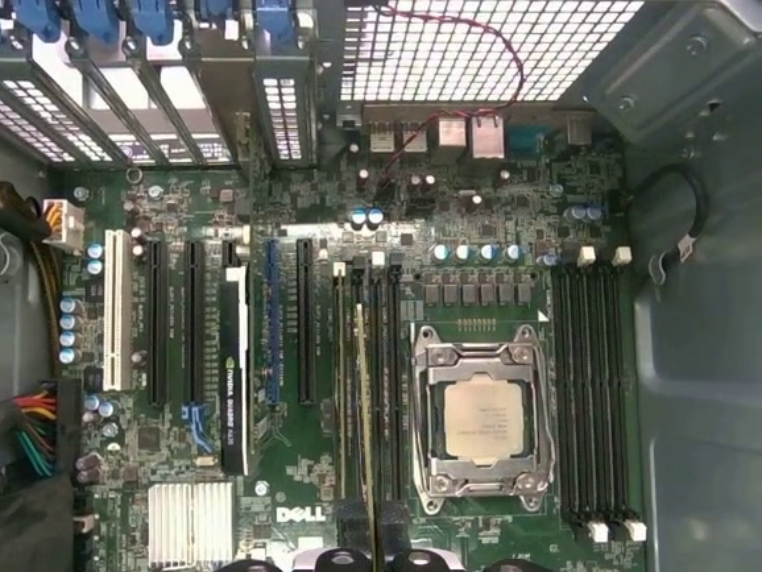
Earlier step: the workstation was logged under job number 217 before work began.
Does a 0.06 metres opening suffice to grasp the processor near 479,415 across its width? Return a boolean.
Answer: true
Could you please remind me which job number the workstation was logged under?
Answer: The workstation was logged under job number 217.
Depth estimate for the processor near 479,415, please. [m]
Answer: 0.283 metres
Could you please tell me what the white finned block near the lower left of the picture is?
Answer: A heat sink.
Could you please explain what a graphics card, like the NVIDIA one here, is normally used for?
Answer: It is normally used to process images and send them to a display.
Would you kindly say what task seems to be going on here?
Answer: A gripper seems to be fitting or removing a memory module on a computer motherboard.
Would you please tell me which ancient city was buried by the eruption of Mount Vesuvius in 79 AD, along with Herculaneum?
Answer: The city of Pompeii was buried by that eruption.
